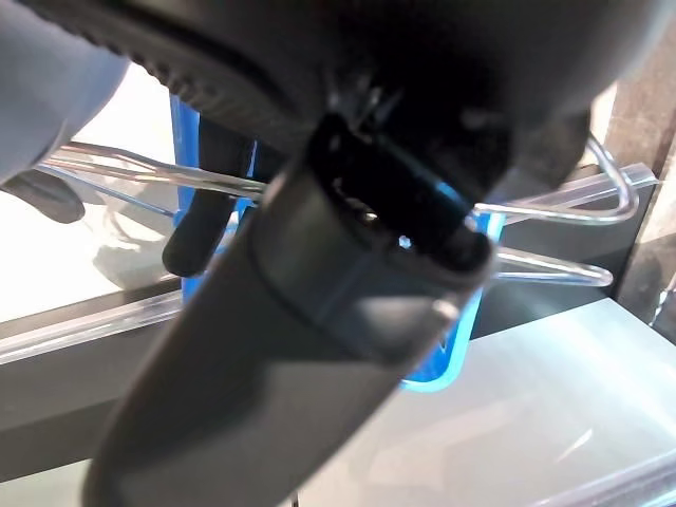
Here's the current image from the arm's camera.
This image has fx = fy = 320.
Q: Camera-to-pixel (87, 445) range, in cm?
A: It's about 60.6 cm away.
Q: From where this photo was taken, how far away is pixel (581, 226), in cm?
A: The depth is 58.1 cm.
Q: From this vantage point, how far off is pixel (43, 222), in cm?
A: That's 48.7 cm.
Q: depth from camera for pixel (131, 374)
I need it in cm.
A: About 54.2 cm.
Q: How far apart are pixel (87, 445) and pixel (128, 200) in real space, point to point, in cm?
A: Around 48.0 cm, point to point.
Q: What is the distance between pixel (131, 374) and pixel (43, 222), measured point to point, in cm?
A: They're about 27.6 cm apart.
Q: Taking 100 cm as the threshold, is pixel (128, 200) beyond it from the camera? Reply YES or NO.
A: NO
